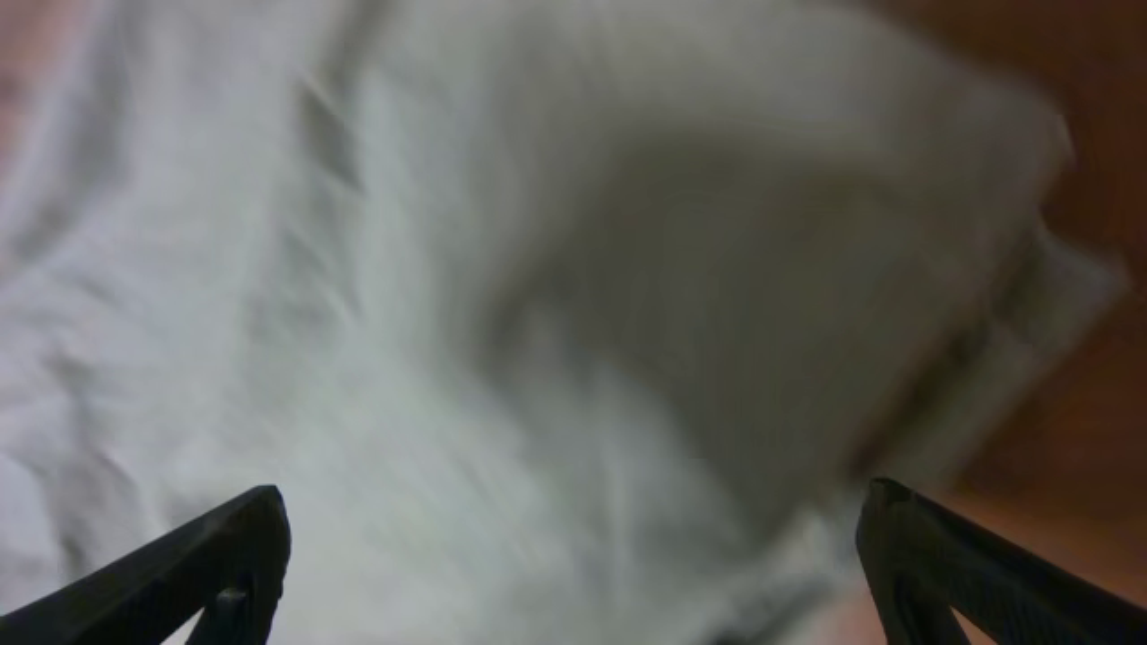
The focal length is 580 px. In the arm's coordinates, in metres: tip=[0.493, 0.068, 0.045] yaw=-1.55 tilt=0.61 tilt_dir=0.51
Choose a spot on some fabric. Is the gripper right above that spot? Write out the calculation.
Fabric: pixel (515, 271)
Going straight down, the gripper lands at: (632, 481)
Offset right in the picture ≈ -0.031 m
Offset up in the picture ≈ 0.054 m
Picture right, in the arm's axes = (cos(yaw), sin(yaw)) = (cos(-1.55), sin(-1.55)) = (0.021, -1.000)
Picture up, in the arm's axes = (-sin(yaw), cos(yaw)) = (1.000, 0.021)
Move = offset right × picture right + offset up × picture up = -0.031 × (0.021, -1.000) + 0.054 × (1.000, 0.021) = (0.053, 0.032) m
Goal = tip + move = (0.493, 0.068) + (0.053, 0.032) = (0.546, 0.100) m
Distance to move = √(0.053² + 0.032²) = 0.062 m
Lined up (within 0.02 m)? 0.062 ≥ 0.02, so no
